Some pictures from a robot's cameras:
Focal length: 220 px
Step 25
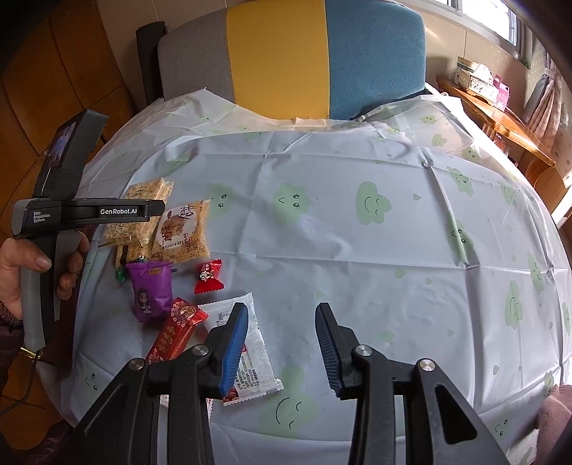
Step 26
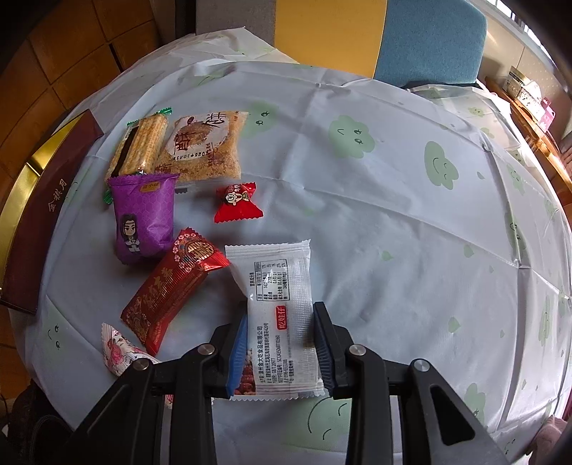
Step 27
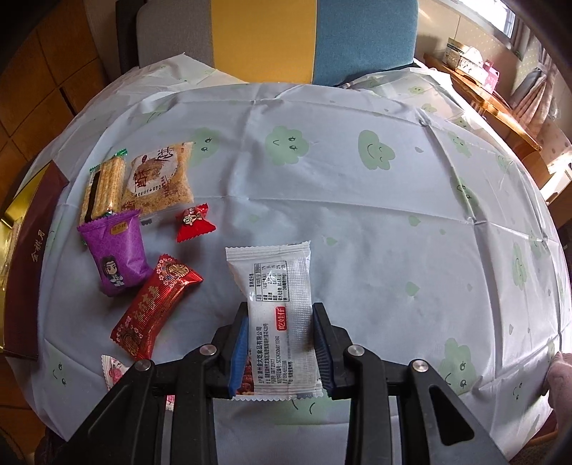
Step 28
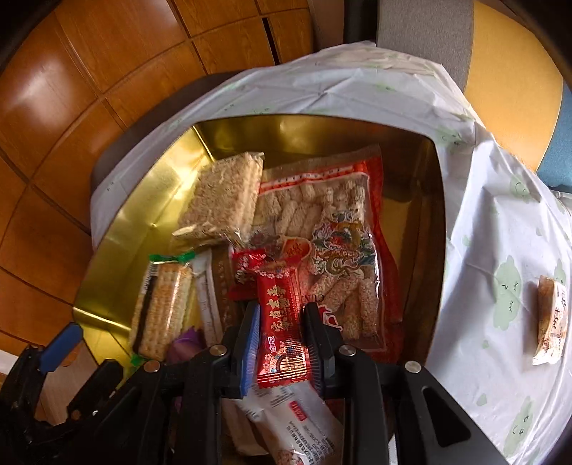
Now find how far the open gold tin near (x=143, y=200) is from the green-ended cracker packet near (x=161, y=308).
13.1cm
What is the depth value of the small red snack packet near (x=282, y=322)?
11.0cm
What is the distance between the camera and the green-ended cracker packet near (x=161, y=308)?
15.9cm
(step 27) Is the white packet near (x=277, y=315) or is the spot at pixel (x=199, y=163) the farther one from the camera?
The spot at pixel (x=199, y=163)
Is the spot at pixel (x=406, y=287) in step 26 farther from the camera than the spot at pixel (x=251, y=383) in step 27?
Yes
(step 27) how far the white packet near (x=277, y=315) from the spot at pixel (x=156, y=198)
13.8cm
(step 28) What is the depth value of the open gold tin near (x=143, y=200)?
21.2cm
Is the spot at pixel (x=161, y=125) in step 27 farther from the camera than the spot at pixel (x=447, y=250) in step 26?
Yes
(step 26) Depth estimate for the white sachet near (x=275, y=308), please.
11.1cm
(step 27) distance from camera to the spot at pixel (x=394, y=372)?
6.6cm
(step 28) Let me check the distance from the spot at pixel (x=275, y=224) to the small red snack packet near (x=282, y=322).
9.0cm
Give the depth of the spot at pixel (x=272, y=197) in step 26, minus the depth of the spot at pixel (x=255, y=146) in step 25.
-17.2cm
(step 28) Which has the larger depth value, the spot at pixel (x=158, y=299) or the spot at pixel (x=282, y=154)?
The spot at pixel (x=282, y=154)
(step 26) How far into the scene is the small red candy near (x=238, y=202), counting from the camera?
12.9cm
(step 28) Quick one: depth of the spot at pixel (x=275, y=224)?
17.8cm
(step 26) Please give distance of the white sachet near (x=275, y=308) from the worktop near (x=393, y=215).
10.8cm
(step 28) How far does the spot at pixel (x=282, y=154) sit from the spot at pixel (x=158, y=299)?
19.4cm
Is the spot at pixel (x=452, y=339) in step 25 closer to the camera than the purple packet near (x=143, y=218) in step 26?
No
